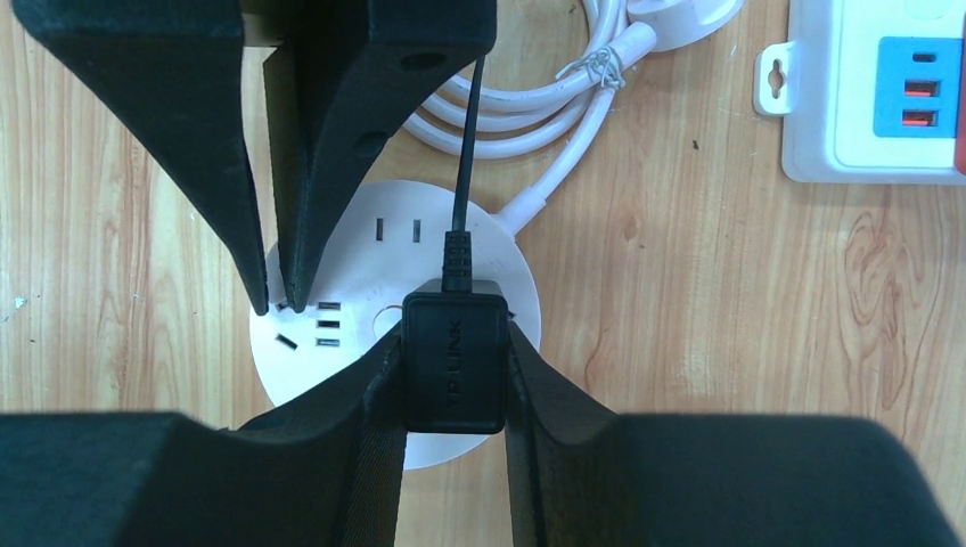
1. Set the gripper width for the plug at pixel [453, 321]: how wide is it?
roughly 2.5 centimeters
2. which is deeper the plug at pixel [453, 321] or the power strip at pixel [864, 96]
the power strip
